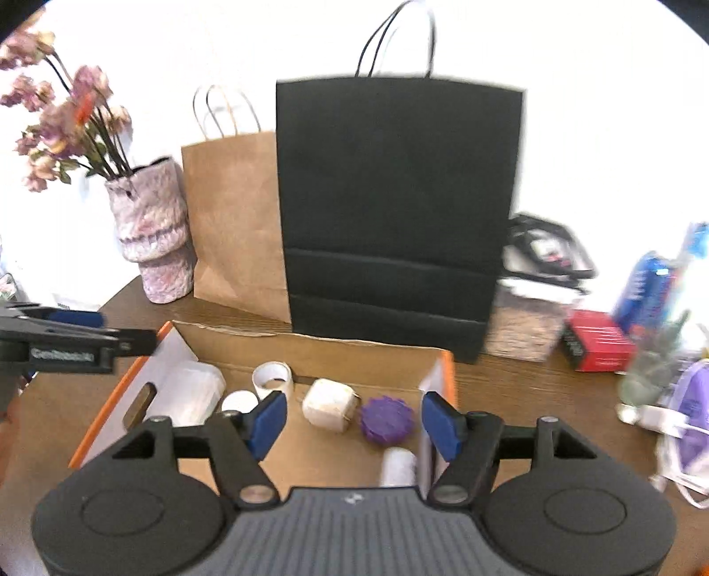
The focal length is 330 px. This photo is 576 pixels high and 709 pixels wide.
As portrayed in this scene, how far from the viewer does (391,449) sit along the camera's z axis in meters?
0.305

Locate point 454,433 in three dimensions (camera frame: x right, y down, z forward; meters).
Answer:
(0.029, 0.034, 0.090)

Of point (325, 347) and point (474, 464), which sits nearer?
point (474, 464)

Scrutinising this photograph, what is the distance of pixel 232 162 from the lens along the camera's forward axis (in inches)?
14.97

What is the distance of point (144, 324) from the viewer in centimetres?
47.2

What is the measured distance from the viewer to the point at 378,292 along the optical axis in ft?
1.252

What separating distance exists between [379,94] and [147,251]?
1.342ft

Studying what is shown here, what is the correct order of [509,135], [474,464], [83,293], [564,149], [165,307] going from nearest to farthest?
[474,464], [509,135], [564,149], [165,307], [83,293]

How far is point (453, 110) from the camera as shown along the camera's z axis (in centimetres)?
24.3

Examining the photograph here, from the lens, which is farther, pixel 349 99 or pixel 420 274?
pixel 420 274

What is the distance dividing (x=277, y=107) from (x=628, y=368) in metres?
0.537

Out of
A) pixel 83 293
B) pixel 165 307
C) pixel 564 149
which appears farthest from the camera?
pixel 83 293

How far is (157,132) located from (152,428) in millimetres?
572

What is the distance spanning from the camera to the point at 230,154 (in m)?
0.376

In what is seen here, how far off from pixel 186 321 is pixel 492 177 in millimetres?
468

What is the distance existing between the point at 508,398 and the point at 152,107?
697 millimetres

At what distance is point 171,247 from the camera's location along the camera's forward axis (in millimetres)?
461

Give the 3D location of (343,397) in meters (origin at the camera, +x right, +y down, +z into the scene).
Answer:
(-0.013, 0.077, 0.321)

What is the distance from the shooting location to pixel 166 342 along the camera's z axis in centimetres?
34.9

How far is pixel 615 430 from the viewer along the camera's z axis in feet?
0.965

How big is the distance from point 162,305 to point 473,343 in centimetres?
50.9

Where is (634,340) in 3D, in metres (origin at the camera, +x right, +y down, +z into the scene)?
(0.401, 0.029, 0.351)

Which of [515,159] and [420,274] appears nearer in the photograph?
[515,159]
